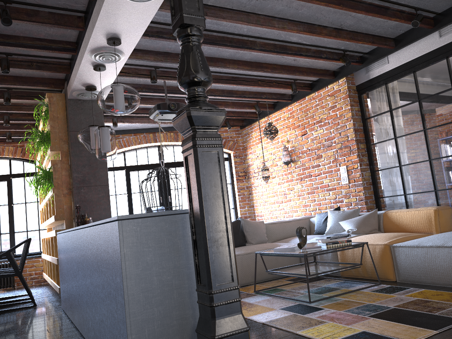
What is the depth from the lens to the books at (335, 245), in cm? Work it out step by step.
Edge pixels: (318, 245), (351, 243)
Physical size across the view ≈ 31.1 cm
Apparent size = √((351 − 318)² + (245 − 243)²) = 33 px
Focal length ≈ 390 px
Distance = focal length × physical size ÷ apparent size = 390 × 31.1 ÷ 33 = 367.5 cm
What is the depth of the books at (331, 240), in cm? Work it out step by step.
Edge pixels: (318, 241), (347, 239)
Physical size across the view ≈ 27.2 cm
Apparent size = √((347 − 318)² + (241 − 239)²) = 29 px
Distance = focal length × physical size ÷ apparent size = 390 × 27.2 ÷ 29 = 365.8 cm
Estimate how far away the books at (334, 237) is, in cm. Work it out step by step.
Edge pixels: (315, 238), (350, 236)
Physical size across the view ≈ 33.0 cm
Apparent size = √((350 − 315)² + (238 − 236)²) = 35 px
Distance = focal length × physical size ÷ apparent size = 390 × 33.0 ÷ 35 = 367.7 cm
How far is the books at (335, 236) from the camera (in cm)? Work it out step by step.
Edge pixels: (316, 238), (350, 234)
Physical size across the view ≈ 31.4 cm
Apparent size = √((350 − 316)² + (238 − 234)²) = 34 px
Distance = focal length × physical size ÷ apparent size = 390 × 31.4 ÷ 34 = 360.2 cm
